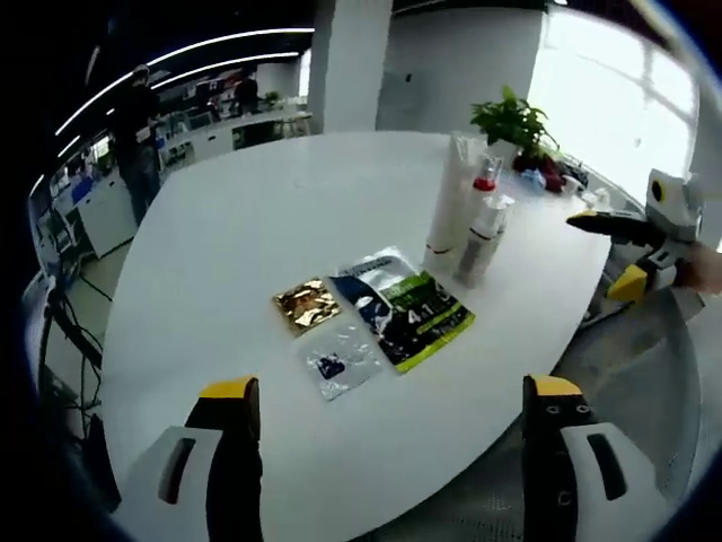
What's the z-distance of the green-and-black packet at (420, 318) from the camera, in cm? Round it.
26cm
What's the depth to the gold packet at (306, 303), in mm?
266mm
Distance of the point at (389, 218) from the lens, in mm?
418mm
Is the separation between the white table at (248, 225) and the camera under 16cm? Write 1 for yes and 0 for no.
0
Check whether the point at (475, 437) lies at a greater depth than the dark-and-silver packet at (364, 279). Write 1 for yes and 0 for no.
0
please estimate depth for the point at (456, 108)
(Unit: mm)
2169mm
